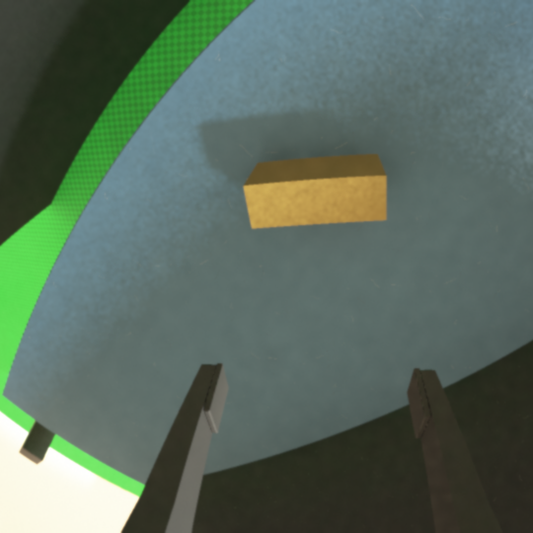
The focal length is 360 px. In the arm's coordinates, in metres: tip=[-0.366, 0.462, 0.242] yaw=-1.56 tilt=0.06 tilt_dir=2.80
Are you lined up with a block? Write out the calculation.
Block: pixel (317, 190)
Going straight down, the gripper lands at: (327, 186)
Gap right in the image ≈ -0.008 m
Gap up in the image ≈ -0.005 m
Image right, in the arm's axes = (cos(yaw), sin(yaw)) = (cos(-1.56), sin(-1.56)) = (0.011, -1.000)
Image up, in the arm's axes = (-sin(yaw), cos(yaw)) = (1.000, 0.011)
Move = gap right * image right + gap up * image up = -0.008 * (0.011, -1.000) + (-0.005) * (1.000, 0.011) = (-0.005, 0.008) m
Goal = tip + move = (-0.366, 0.462) + (-0.005, 0.008) = (-0.371, 0.470) m
Distance to move = sqrt((-0.005)^2 + 0.008^2) = 0.009 m
Lined up (within 0.02 m)? 0.009 < 0.02, so yes
